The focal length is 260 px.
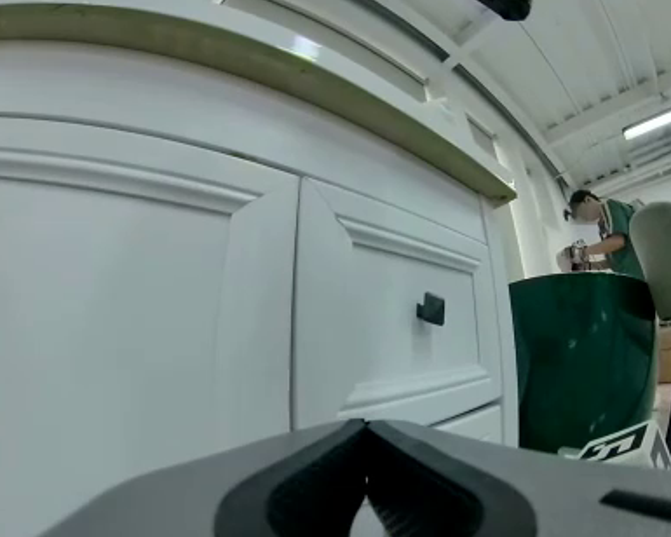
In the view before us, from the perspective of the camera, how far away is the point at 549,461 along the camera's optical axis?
0.164 ft

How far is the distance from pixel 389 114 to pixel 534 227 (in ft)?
8.67

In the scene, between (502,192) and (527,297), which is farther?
(527,297)

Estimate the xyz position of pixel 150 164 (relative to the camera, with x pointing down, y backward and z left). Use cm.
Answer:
(-7.6, -16.6, 13.2)

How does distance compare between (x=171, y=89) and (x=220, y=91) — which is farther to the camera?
(x=220, y=91)

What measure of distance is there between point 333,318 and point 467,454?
14.9 centimetres

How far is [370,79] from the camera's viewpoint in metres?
0.26

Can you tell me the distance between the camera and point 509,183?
1.249 ft

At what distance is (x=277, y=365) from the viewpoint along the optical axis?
0.17 meters

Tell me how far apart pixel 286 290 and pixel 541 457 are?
0.17 meters

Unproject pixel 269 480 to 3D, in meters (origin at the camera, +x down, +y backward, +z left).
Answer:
(0.057, -0.058, 0.019)

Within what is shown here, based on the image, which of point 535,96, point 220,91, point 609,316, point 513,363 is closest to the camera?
point 220,91

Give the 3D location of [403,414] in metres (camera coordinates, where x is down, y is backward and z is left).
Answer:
(0.131, -0.208, -0.059)

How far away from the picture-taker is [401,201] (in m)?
0.28

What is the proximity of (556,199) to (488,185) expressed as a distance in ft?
11.48

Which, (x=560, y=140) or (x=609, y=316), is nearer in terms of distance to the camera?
(x=609, y=316)

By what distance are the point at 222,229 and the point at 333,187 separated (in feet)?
0.35

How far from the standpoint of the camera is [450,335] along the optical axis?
27.7 cm

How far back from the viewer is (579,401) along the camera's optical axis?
53.9 centimetres

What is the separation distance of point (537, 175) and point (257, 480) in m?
3.87

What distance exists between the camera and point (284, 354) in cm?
17.8

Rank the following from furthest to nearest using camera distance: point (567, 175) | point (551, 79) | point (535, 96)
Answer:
point (567, 175)
point (535, 96)
point (551, 79)

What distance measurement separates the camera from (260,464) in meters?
0.07
